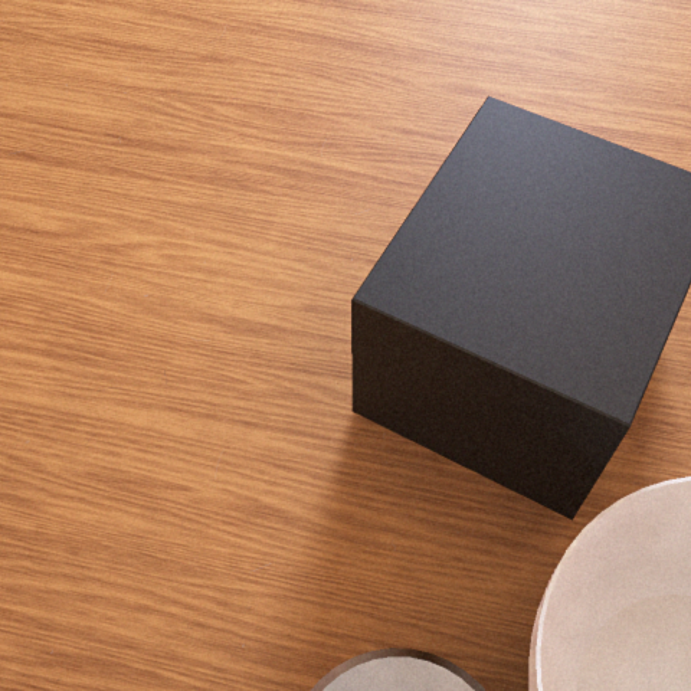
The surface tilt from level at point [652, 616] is 0 degrees.
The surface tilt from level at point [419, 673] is 0 degrees.
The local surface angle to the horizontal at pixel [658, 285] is 0 degrees.
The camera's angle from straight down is 31 degrees.
